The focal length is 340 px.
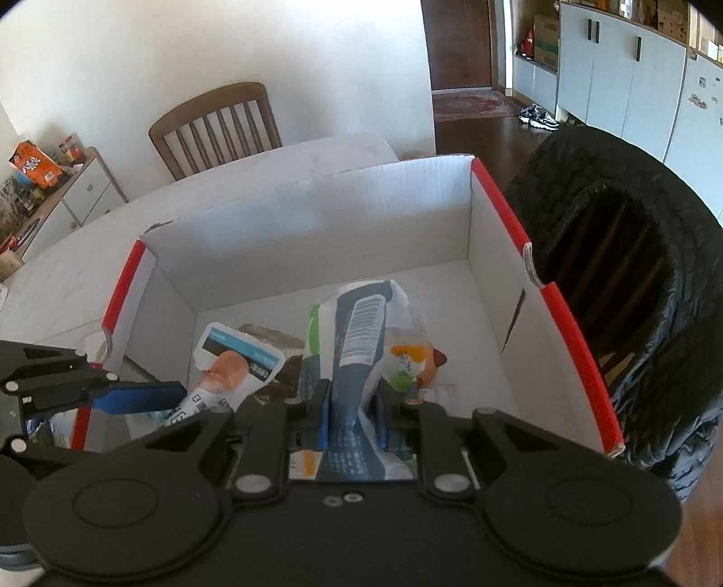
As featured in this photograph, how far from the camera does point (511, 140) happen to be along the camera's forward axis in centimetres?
178.1

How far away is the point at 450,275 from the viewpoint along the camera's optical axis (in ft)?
0.932

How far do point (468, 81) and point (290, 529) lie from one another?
3132 mm

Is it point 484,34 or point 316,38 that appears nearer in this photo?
point 316,38

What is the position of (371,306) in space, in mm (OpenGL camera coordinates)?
(6, 1, -127)

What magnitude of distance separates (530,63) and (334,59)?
1889 millimetres

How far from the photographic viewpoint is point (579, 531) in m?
0.036

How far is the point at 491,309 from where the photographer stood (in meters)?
0.242

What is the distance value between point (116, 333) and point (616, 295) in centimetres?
65.0

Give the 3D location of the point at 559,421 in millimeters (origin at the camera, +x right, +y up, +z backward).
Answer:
(104, -57, -141)

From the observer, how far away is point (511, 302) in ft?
0.641

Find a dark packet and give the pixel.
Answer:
[292,366]

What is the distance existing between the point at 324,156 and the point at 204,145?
0.835m

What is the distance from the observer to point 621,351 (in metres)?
0.438

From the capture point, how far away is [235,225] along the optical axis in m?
0.242

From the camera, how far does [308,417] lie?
9.5cm

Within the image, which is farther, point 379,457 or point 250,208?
point 250,208

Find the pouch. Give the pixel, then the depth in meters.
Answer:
(226, 375), 0.188 meters

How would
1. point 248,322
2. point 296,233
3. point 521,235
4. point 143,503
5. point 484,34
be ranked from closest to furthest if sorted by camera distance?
point 143,503 < point 521,235 < point 296,233 < point 248,322 < point 484,34
